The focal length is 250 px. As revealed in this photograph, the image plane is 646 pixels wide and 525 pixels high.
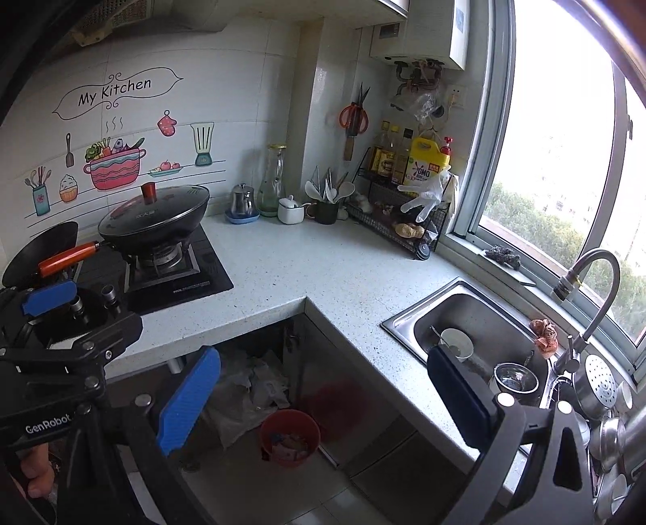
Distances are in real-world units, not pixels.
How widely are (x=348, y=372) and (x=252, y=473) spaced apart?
767 mm

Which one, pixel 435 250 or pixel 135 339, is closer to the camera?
pixel 135 339

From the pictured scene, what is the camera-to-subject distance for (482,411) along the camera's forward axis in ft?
0.200

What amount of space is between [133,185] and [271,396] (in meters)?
0.945

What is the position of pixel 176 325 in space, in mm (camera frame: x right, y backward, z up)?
(-295, -419, -100)

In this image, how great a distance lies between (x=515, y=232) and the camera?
675 mm

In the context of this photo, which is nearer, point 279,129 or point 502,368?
point 502,368

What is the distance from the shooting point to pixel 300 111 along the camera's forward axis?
2.458ft

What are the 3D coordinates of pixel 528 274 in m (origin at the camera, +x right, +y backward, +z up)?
(0.693, -0.634, 0.002)

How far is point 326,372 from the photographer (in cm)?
59.2

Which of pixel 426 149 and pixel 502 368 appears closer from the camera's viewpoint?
pixel 502 368

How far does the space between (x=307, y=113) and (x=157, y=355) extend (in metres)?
0.838

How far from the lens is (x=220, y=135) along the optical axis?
0.714 metres

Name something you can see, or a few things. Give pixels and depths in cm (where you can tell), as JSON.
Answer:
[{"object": "faucet", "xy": [615, 286]}, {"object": "steel sink", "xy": [477, 323], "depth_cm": 66.6}]

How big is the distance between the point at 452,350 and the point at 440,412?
40.3 cm

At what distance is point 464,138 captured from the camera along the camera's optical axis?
0.627m

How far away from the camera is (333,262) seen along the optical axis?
688 millimetres

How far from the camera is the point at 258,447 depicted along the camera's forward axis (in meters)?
0.871
